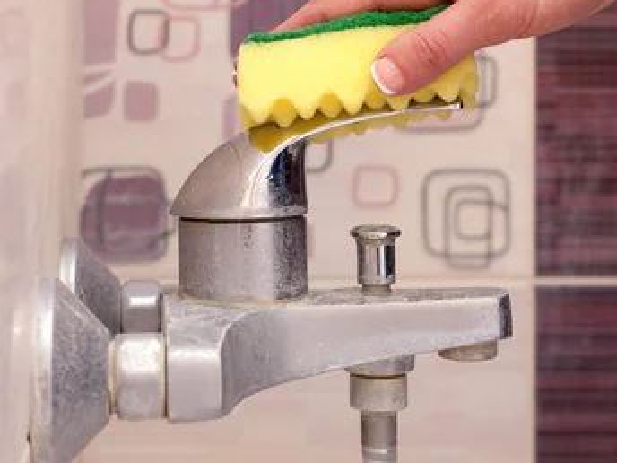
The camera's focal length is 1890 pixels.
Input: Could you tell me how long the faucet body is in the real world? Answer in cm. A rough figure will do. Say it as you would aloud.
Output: seventeen centimetres
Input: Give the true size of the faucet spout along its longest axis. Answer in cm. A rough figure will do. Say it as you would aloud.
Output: thirteen centimetres
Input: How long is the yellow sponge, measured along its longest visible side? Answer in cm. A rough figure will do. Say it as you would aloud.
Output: eight centimetres
